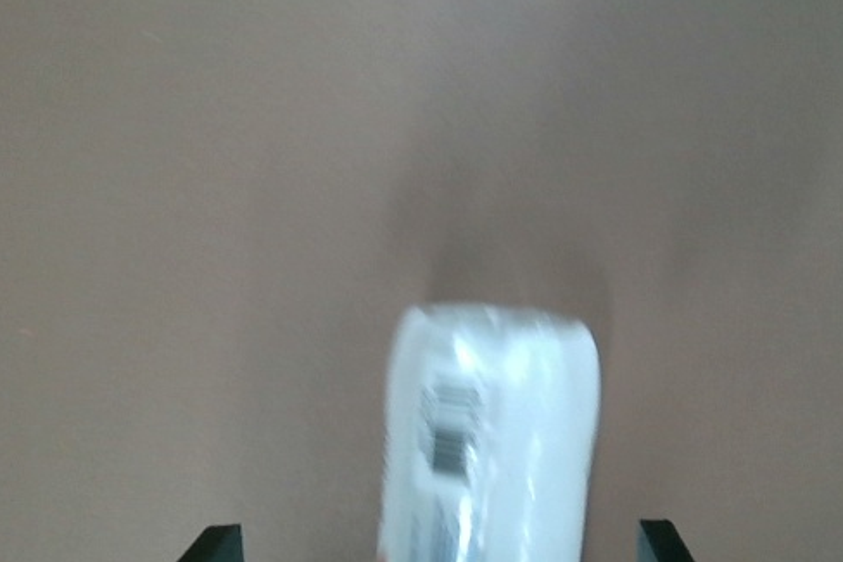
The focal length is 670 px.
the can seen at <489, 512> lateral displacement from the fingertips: 1.3 cm right
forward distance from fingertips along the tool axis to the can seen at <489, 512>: 4.1 cm
